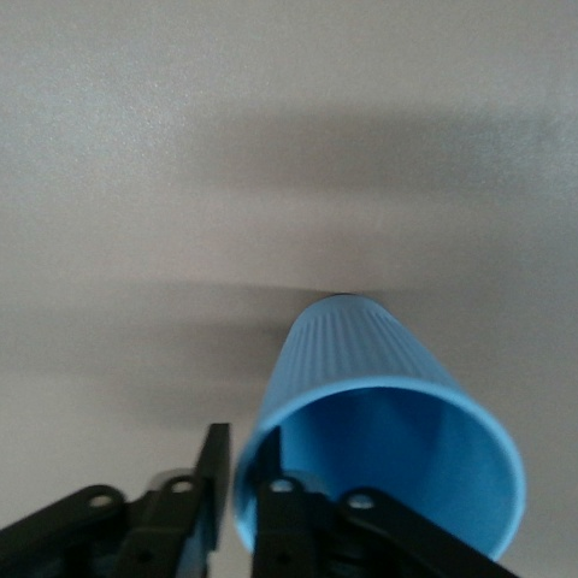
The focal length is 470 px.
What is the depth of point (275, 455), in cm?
13.7
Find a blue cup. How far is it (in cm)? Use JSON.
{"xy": [367, 410], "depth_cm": 22.3}
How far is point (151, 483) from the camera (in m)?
0.246
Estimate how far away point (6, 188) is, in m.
0.197
